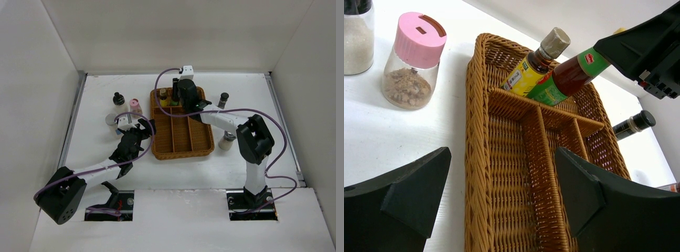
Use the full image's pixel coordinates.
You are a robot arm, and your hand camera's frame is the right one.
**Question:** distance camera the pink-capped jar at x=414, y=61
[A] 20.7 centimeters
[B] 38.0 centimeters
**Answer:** [A] 20.7 centimeters

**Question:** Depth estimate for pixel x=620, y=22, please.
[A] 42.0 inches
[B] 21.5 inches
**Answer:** [B] 21.5 inches

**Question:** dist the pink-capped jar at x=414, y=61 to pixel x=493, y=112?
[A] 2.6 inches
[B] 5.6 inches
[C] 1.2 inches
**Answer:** [B] 5.6 inches

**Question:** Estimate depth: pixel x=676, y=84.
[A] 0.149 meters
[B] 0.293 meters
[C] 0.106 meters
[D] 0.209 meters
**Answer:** [D] 0.209 meters

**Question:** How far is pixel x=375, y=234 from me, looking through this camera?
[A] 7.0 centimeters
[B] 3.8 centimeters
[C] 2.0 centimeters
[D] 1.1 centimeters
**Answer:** [A] 7.0 centimeters

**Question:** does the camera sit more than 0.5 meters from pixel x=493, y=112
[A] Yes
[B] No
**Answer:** [B] No

